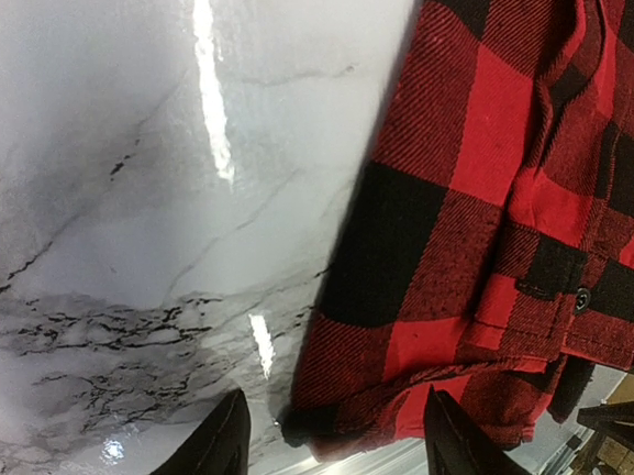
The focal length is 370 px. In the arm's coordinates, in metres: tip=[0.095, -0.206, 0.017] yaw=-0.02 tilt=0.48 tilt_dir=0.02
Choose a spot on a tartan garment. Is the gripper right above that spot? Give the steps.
Tartan garment: pixel (503, 243)
Going straight down, the gripper lands at: (322, 390)
Offset right in the image ≈ 0.065 m
Offset up in the image ≈ 0.032 m
Image right, in the arm's axes = (cos(yaw), sin(yaw)) = (cos(-0.02), sin(-0.02)) = (1.000, -0.020)
Image up, in the arm's axes = (-sin(yaw), cos(yaw)) = (0.020, 1.000)
Move = offset right · image right + offset up · image up = 0.065 · (1.000, -0.020) + 0.032 · (0.020, 1.000) = (0.066, 0.031) m
Target = tip + move = (0.095, -0.206) + (0.066, 0.031) = (0.161, -0.175) m
Length of the move = √(0.066² + 0.031²) = 0.073 m
Lined up (within 0.02 m)? 0.073 ≥ 0.02, so no
